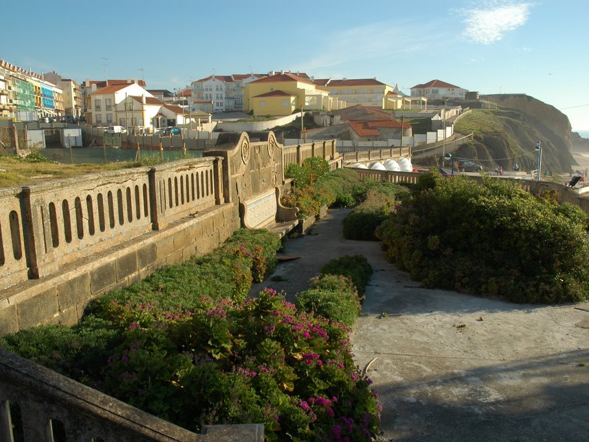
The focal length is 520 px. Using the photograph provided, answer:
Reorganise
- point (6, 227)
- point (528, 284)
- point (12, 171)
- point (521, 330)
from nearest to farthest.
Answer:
1. point (6, 227)
2. point (521, 330)
3. point (528, 284)
4. point (12, 171)

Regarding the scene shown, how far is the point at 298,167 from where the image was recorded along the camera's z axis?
17.4m

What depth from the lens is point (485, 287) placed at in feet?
30.6

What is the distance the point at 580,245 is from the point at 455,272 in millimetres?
2247

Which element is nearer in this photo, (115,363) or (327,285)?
(115,363)

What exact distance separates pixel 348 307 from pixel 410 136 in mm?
57758

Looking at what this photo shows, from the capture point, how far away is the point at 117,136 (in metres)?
46.0

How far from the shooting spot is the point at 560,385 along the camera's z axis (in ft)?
20.1

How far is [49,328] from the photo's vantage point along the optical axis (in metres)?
4.96

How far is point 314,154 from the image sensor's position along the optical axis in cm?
2253

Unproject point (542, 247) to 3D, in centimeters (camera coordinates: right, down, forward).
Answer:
(452, 48, 960)

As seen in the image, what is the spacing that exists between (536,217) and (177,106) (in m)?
71.8

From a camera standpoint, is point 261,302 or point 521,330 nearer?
point 261,302

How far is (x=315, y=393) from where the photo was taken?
15.5 feet

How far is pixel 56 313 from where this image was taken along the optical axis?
5.36 meters

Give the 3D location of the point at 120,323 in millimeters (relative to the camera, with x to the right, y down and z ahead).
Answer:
(-1837, 1081, 5454)

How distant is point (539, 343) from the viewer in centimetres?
733

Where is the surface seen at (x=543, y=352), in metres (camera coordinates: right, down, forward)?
(3.31, 1.74, 7.01)

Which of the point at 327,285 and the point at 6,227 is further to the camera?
the point at 327,285

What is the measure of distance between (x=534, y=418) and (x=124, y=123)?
227 ft

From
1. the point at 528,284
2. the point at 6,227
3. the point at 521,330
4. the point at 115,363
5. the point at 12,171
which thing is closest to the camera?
the point at 115,363

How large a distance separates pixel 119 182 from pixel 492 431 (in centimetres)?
526

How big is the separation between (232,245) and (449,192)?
4.92m
